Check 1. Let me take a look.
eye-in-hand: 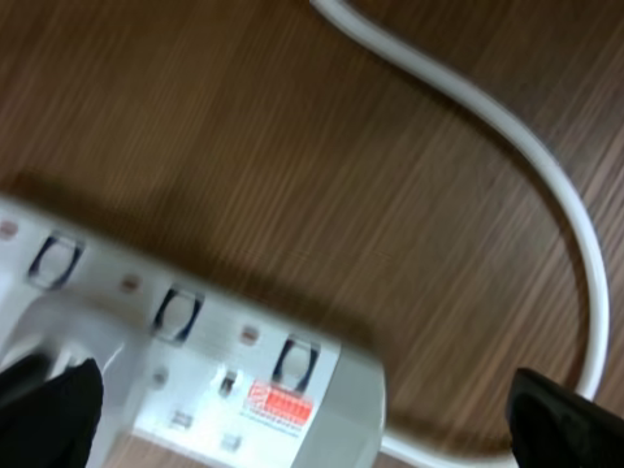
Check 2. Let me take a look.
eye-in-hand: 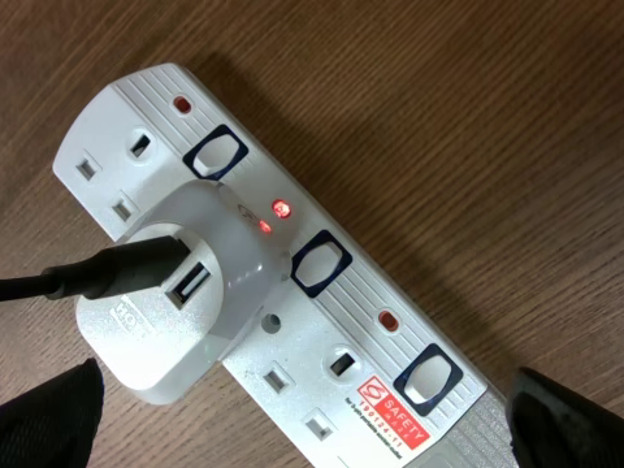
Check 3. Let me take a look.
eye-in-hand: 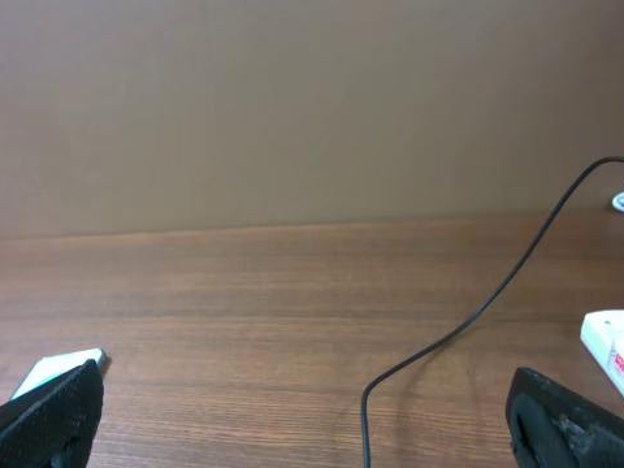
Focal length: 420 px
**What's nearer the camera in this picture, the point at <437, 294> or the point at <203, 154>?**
Should be the point at <437, 294>.

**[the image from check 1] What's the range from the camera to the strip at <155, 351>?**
That's 173mm.

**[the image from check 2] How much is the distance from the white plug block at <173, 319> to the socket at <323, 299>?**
approx 51mm

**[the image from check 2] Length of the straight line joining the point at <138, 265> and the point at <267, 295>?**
Straight line: 43mm.

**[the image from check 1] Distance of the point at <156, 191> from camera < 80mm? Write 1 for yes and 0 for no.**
0

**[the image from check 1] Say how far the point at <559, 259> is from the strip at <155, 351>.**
189mm or so.

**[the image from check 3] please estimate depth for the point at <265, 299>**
466mm.

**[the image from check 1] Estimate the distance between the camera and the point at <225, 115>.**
It's 188mm away.

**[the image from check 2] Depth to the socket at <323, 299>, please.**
Around 147mm.

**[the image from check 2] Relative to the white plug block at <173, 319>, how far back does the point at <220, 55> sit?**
49mm more distance.

